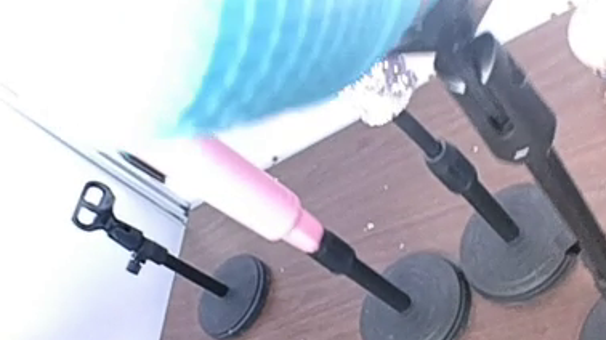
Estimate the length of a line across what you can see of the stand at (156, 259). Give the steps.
Actual size ≈ 23.6 cm
Edge pixels: (73, 220), (261, 310)
Size in the image = √((261 - 73)² + (310 - 220)²) = 208 px
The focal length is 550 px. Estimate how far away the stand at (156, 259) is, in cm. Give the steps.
Distance = focal length · actual size / size in the image = 550 · 23.6 / 208 = 62.4 cm
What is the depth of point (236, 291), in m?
0.651
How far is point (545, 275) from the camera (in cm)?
38.4
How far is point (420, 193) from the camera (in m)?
0.551
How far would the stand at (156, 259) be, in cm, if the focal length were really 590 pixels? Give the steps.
Distance = focal length · actual size / size in the image = 590 · 23.6 / 208 = 66.9 cm
